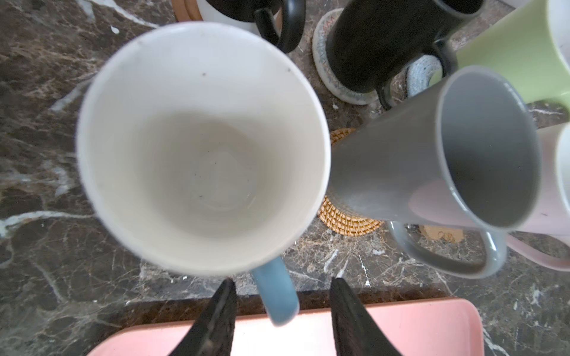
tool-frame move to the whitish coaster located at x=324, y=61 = right 4.7 cm, then up 9.6 cm, then forward 17.9 cm
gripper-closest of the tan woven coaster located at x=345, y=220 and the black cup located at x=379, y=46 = the tan woven coaster
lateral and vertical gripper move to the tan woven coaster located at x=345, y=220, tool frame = right 6.5 cm, then down 3.9 cm
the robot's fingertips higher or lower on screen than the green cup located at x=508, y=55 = lower
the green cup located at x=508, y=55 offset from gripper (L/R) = right 20.1 cm
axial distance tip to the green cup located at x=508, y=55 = 13.8 cm
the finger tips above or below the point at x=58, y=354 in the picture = above
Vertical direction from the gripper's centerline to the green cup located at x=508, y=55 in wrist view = up
